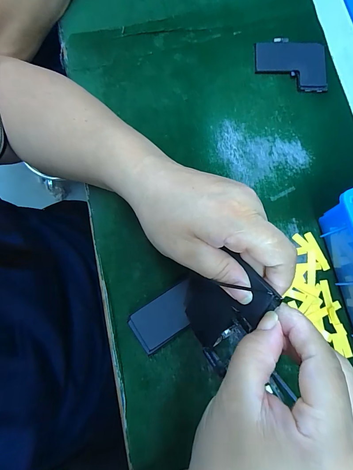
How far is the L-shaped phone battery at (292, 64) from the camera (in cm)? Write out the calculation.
Edges: (255, 59), (326, 70)
True size ≈ 8.1 cm
Size in pixels = √((326 − 255)² + (70 − 59)²) = 72 px
Focal length ≈ 270 px
Depth = focal length × true size ÷ size in pixels = 270 × 8.1 ÷ 72 = 30.4 cm
